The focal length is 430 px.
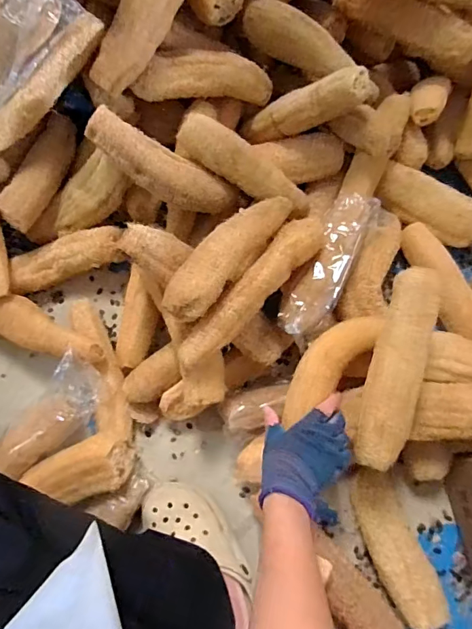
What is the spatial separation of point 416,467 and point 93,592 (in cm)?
49.4

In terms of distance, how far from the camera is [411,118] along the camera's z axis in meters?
0.730

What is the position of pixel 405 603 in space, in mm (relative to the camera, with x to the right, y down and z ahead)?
(232, 396, 626)

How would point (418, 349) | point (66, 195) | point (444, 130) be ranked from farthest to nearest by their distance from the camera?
point (444, 130) > point (66, 195) > point (418, 349)

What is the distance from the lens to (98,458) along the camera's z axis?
23.92 inches

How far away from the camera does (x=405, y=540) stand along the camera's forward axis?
642 millimetres

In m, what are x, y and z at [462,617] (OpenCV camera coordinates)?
(0.324, 0.434, 0.657)

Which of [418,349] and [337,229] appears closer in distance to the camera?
[418,349]

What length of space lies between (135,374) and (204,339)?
17.1 cm

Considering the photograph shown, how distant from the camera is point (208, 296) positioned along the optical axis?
0.553 metres

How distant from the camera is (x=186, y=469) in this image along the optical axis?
0.712 meters

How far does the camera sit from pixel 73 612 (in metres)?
0.337

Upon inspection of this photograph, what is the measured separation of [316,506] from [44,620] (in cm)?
45.6

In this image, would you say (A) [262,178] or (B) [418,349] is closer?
(B) [418,349]

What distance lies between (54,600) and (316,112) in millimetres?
673

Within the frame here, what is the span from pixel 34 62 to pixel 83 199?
211mm

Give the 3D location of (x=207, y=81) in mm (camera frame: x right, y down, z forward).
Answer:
(-45, -370, 665)

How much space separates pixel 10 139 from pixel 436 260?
710 millimetres

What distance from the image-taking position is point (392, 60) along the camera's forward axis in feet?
2.891

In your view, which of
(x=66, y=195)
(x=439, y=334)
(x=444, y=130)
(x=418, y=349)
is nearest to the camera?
(x=418, y=349)

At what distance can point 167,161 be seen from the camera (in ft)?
2.032

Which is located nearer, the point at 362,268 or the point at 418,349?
the point at 418,349

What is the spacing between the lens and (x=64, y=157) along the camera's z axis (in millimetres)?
718
